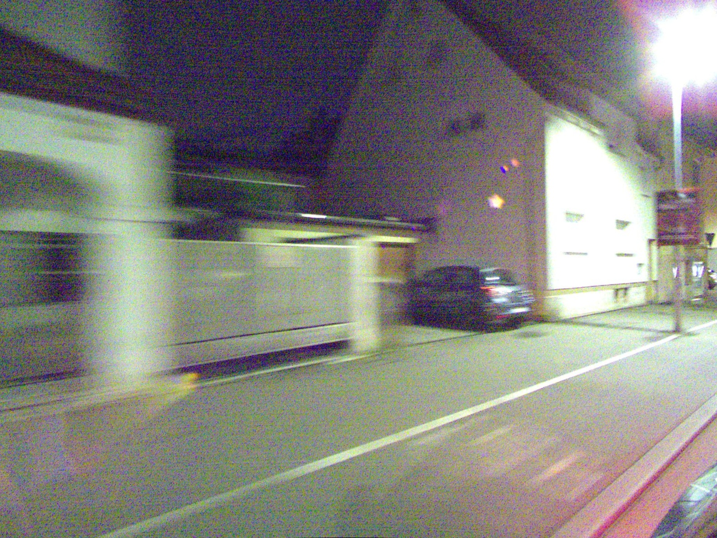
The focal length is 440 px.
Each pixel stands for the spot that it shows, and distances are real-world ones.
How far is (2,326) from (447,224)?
469 inches

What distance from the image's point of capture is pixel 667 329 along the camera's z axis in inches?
393

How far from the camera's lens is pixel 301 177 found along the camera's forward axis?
18728mm

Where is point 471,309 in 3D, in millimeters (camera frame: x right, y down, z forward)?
(2641, 907, 10460)

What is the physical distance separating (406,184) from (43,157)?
12.2 meters

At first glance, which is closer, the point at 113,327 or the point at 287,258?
the point at 113,327

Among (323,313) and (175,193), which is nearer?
(323,313)

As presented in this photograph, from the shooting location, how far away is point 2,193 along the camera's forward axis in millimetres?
5339

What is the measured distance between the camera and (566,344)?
27.2ft

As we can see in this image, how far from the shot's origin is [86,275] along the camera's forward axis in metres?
4.68

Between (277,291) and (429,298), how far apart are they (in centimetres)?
598

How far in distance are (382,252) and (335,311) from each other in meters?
6.96

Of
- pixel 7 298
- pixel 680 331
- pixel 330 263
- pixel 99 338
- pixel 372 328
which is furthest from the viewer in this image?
pixel 680 331

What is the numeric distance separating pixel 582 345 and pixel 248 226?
7.42 metres

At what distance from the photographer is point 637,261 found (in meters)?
15.9

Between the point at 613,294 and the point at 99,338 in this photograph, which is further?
the point at 613,294

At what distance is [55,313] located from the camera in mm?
4517

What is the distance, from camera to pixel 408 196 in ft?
50.6

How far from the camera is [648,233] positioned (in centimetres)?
1670

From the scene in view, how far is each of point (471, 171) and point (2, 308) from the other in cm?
1198

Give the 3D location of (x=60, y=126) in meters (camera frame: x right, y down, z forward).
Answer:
(-3.00, -1.38, 4.40)

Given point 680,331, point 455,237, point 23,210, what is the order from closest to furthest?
point 23,210
point 680,331
point 455,237

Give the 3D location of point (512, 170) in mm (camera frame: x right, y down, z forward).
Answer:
(4298, -2648, 12514)
